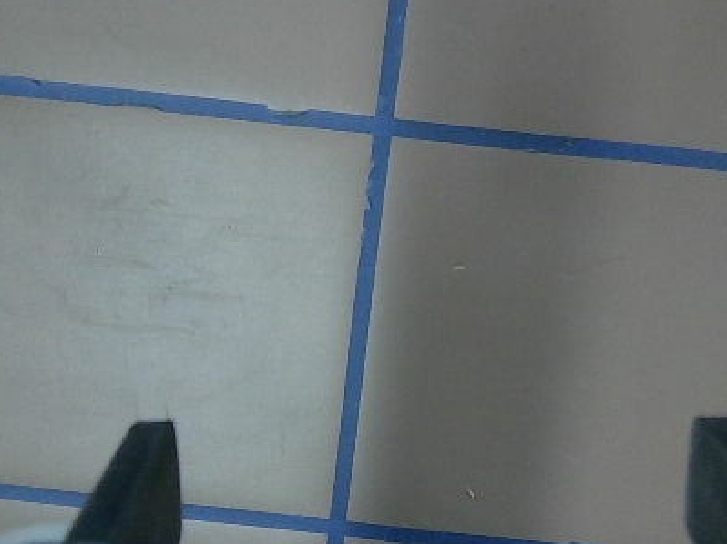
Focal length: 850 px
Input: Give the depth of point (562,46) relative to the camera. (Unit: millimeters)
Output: 444 millimeters
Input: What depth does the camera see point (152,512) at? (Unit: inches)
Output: 5.1 inches
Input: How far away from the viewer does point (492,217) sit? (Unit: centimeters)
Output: 46.6 centimeters
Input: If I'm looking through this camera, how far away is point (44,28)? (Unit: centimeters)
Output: 45.0 centimeters
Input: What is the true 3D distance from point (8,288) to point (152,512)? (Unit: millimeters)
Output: 392 millimeters
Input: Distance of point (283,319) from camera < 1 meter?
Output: yes
